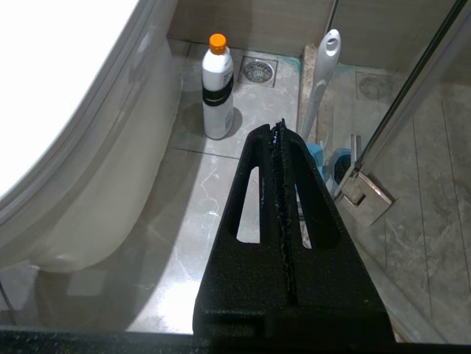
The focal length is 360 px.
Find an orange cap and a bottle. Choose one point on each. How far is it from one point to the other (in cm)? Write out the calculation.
Orange cap: at (217, 39), depth ≈ 64.0 cm
Bottle: at (217, 66), depth ≈ 65.7 cm
Gap in the image plane ≈ 4.4 cm
Depth gap = 65.7 − 64.0 = 1.7 cm
Straight-line distance = √(gap in the image plane² + depth gap²) = √(4.4² + 1.7²) = 4.7 cm
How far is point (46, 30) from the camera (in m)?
0.397
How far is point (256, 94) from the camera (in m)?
0.892
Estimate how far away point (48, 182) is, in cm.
34.3
